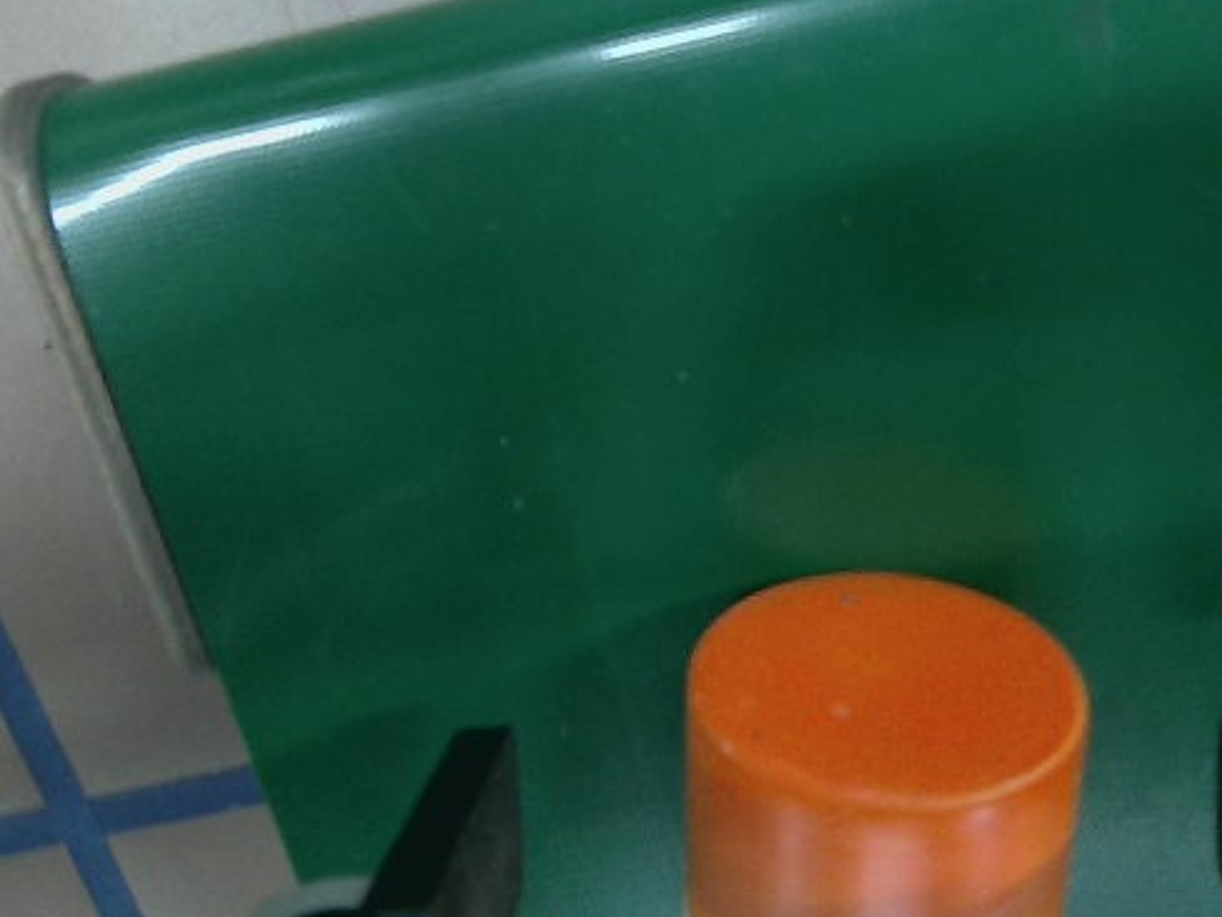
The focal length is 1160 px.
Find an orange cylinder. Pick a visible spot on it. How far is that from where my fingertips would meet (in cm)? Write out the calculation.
Where the fingertips would meet: pixel (858, 749), depth: about 16.0 cm
Orange cylinder: pixel (887, 755), depth: about 12.9 cm
Forward = object depth - fingertip depth = 12.9 - 16.0 = -3.1 cm
Right of the fingertips: about 0.1 cm
Down from the fingertips: about -1.1 cm
Distance = sqrt(forward^2 + right^2 + down^2) = sqrt((-3.1)^2 + 0.1^2 + (-1.1)^2) = 3.3 cm
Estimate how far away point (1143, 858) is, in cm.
16.5
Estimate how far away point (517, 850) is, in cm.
14.6
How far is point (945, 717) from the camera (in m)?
0.133
